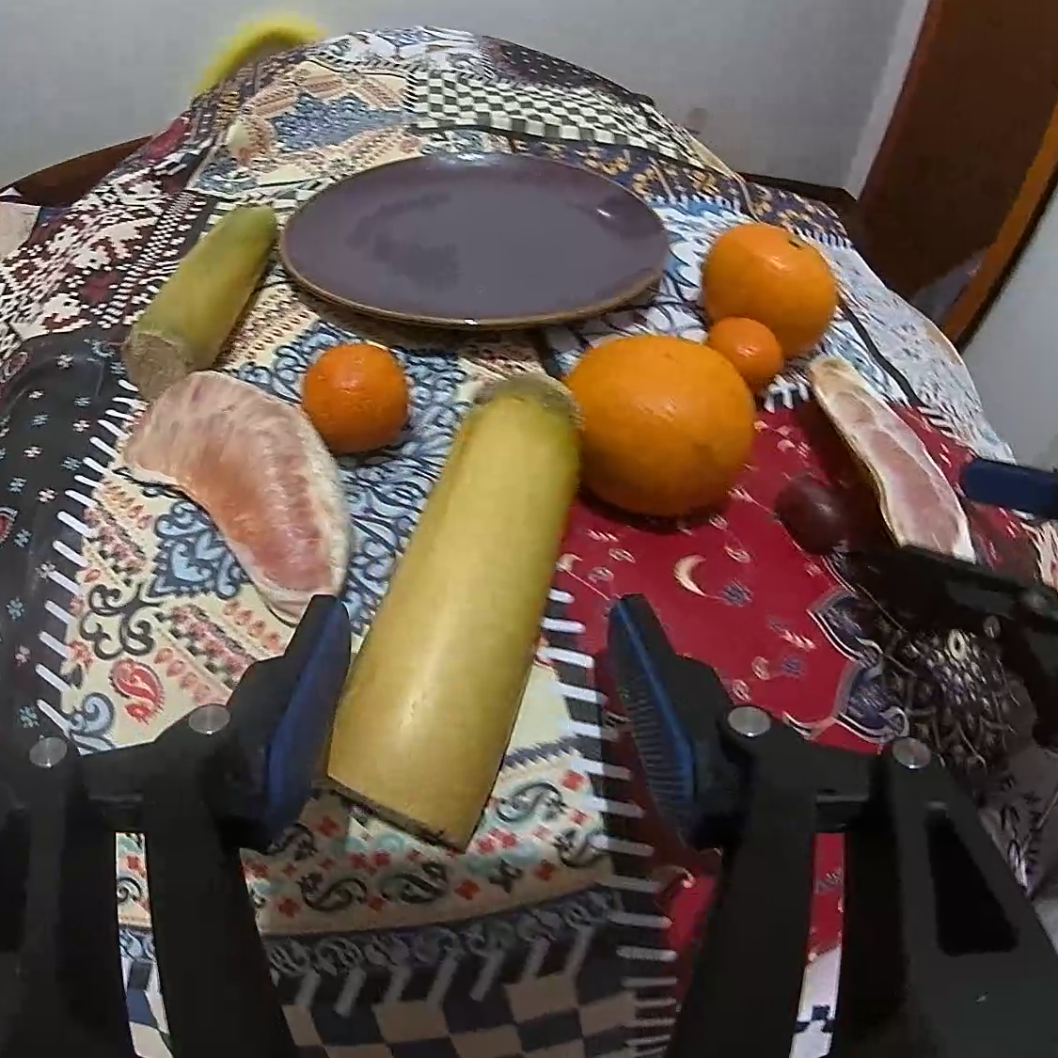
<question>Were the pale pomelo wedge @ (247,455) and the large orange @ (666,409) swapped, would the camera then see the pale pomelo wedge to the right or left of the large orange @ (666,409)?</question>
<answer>Right</answer>
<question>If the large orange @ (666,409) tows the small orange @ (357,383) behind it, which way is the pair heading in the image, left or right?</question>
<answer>Right</answer>
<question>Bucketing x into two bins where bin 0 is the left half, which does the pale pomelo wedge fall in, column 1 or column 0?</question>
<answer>Column 0</answer>
